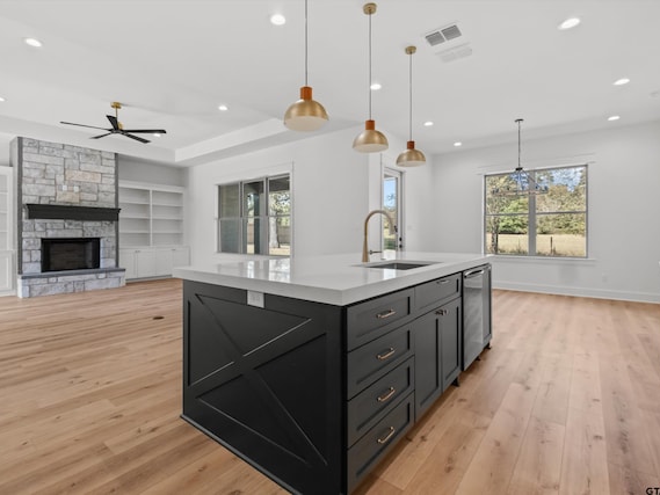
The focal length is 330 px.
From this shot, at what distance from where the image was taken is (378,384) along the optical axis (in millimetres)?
1485

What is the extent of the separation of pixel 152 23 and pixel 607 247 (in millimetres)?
7203

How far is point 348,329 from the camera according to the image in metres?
1.28

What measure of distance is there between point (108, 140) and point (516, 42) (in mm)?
7313

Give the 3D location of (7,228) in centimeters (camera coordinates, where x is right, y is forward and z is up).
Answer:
(-607, 595, 35)

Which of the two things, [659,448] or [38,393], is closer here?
[659,448]

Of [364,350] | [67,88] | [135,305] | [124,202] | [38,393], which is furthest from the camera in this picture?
[124,202]

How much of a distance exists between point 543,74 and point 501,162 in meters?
3.07

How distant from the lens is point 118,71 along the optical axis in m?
3.82

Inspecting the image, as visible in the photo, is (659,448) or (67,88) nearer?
(659,448)

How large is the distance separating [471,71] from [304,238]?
3.71 meters

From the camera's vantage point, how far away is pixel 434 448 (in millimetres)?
1758

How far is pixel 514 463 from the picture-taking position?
1663 mm

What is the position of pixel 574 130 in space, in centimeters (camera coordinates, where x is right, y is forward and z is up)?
(419, 592, 201)

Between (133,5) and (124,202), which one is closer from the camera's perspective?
(133,5)

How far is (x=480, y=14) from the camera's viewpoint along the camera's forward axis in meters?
2.80

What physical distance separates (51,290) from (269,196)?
4.51 meters

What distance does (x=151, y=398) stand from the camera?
2.22 metres

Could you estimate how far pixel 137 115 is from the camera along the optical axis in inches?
212

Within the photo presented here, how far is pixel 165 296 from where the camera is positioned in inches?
234

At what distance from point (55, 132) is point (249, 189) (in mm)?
3775

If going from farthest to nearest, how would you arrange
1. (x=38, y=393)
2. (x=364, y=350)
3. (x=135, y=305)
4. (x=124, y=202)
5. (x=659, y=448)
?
1. (x=124, y=202)
2. (x=135, y=305)
3. (x=38, y=393)
4. (x=659, y=448)
5. (x=364, y=350)

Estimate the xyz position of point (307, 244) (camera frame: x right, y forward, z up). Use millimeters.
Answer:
(-427, 6237, 64)
